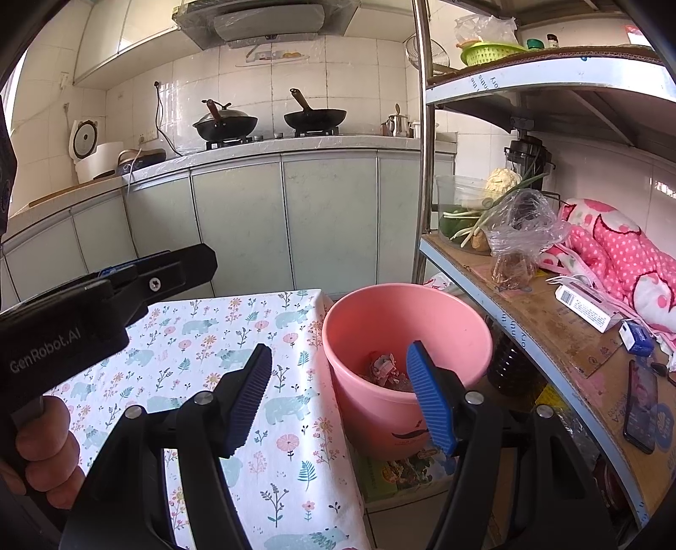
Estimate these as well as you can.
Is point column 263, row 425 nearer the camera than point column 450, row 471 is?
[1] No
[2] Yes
2
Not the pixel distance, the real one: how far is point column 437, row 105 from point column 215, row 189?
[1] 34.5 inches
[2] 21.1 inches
1
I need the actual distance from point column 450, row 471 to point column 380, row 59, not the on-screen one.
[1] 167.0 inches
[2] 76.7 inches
2
